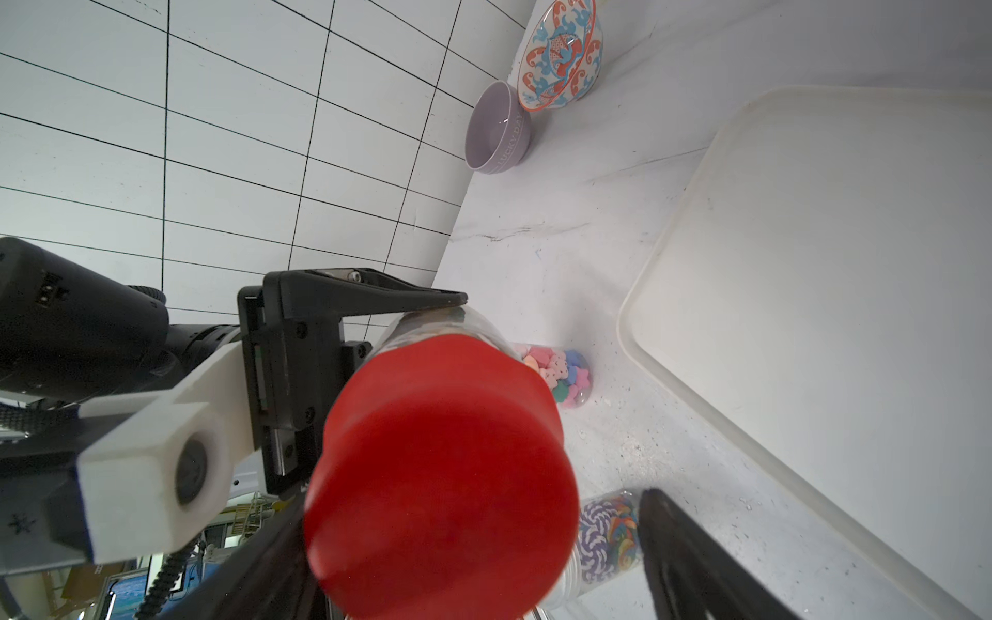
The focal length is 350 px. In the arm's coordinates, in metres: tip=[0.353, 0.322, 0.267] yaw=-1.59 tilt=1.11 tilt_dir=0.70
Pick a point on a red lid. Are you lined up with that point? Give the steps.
Red lid: at (442, 517)
Where the gripper would land if it went straight down: (484, 508)
Error right in the picture ≈ 0.014 m, after correcting for the viewing angle (in raw pixels, the point is left of the landing spot)
Error up in the picture ≈ 0.003 m
Picture right, in the arm's axes = (cos(yaw), sin(yaw)) = (cos(-1.59), sin(-1.59)) = (-0.019, -1.000)
Picture up, in the arm's axes = (-sin(yaw), cos(yaw)) = (1.000, -0.019)
Move = error right * picture right + error up * picture up = 0.014 * (-0.019, -1.000) + 0.003 * (1.000, -0.019) = (0.003, -0.014) m
Goal = tip + move = (0.353, 0.322) + (0.003, -0.014) = (0.356, 0.308) m
Distance to move = sqrt(0.003^2 + (-0.014)^2) = 0.014 m
Lined up (within 0.02 m)? 0.014 < 0.02, so yes
